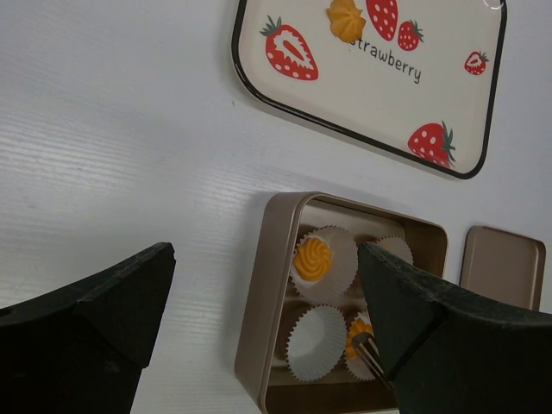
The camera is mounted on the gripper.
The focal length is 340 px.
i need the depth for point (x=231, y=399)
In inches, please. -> Looks like 11.8 inches.
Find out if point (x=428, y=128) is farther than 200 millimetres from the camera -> yes
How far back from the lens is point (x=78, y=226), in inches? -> That's 9.5 inches.
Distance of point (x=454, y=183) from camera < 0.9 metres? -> yes
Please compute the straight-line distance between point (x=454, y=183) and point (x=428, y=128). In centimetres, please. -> Around 8.3 centimetres.
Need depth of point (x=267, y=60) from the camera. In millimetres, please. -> The depth is 301 millimetres.
